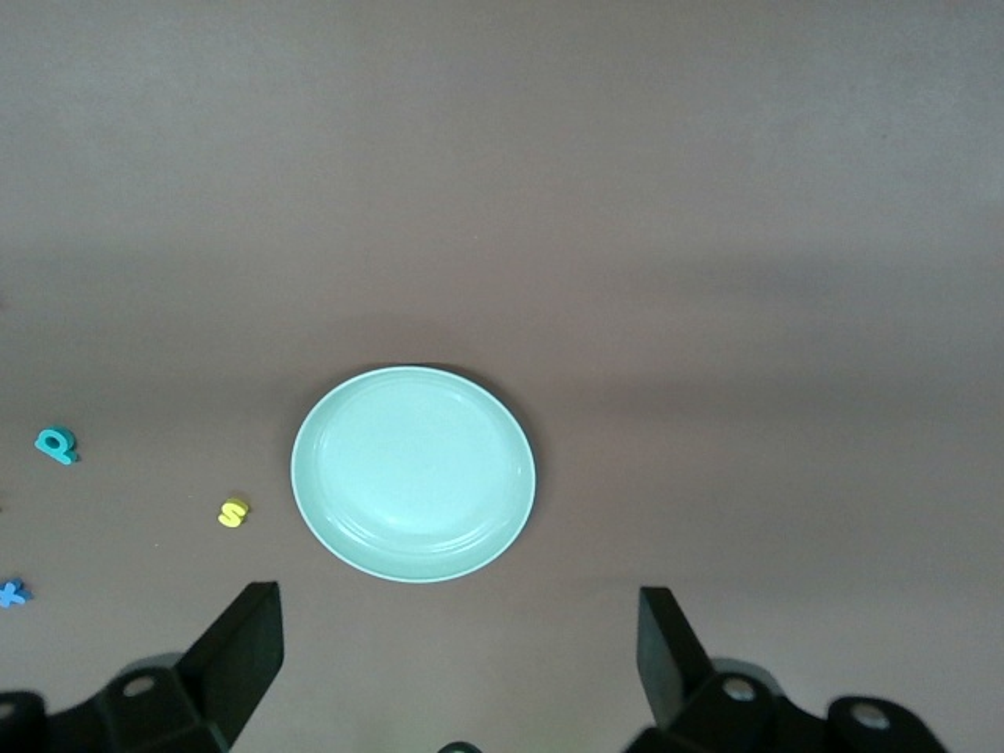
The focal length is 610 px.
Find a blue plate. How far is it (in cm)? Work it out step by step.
Location: (416, 477)
Edges: (292, 474), (534, 474)
Apparent size = 534 − 292 = 242 px
True size ≈ 19.6 cm
Distance = focal length × true size ÷ apparent size = 610 × 19.6 ÷ 242 = 49.4 cm
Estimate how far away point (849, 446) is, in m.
0.509
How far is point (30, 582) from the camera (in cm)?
55.8
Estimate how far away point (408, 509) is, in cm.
52.6
